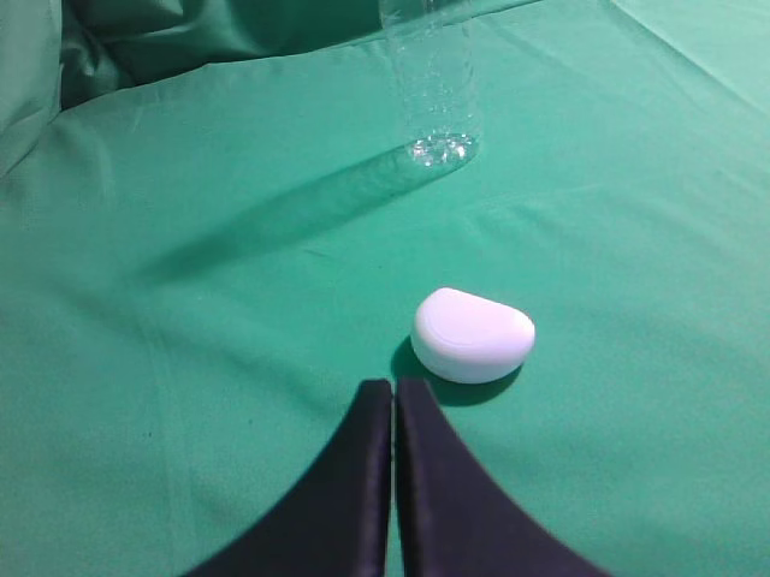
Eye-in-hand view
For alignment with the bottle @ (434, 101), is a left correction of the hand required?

no

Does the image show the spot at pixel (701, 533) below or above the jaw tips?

below

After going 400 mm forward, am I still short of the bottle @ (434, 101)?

no

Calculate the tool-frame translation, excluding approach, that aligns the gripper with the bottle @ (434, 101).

right 30 mm, then up 34 mm

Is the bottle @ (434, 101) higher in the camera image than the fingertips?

yes

